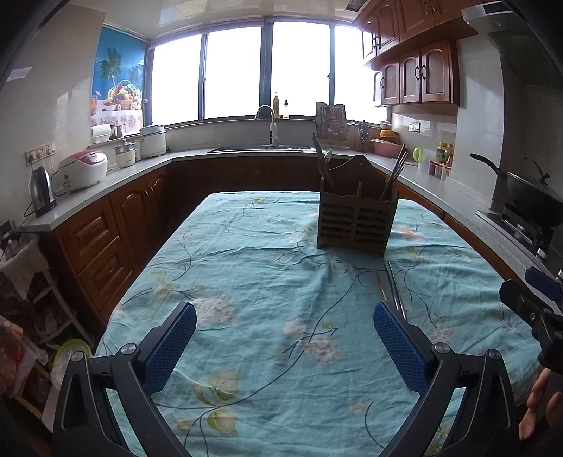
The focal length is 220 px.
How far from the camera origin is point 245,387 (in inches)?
7.54

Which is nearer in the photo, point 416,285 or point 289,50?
point 416,285

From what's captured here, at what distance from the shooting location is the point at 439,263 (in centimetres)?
38.3

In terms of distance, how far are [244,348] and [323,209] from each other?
27.9 cm

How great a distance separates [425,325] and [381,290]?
9.7 centimetres

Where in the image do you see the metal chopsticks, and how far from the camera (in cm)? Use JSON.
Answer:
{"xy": [395, 291], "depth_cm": 31.9}

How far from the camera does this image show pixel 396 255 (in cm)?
42.0

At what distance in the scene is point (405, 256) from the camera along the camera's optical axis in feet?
1.35

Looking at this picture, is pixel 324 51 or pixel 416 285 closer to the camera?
pixel 416 285

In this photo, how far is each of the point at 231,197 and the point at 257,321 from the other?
530 millimetres

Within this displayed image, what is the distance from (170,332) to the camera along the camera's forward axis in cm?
7.8

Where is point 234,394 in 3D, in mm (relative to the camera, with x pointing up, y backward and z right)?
(-168, -184, -47)

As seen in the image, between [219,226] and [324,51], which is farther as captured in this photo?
[324,51]

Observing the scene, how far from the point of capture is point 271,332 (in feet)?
0.86

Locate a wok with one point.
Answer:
[528, 196]

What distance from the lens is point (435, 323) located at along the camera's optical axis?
24.6 centimetres

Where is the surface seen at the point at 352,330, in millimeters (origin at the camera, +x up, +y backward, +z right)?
(-127, -260, 94)

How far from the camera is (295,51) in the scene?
6.204 feet

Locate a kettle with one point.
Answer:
(41, 191)

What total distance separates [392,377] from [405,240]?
1.189ft
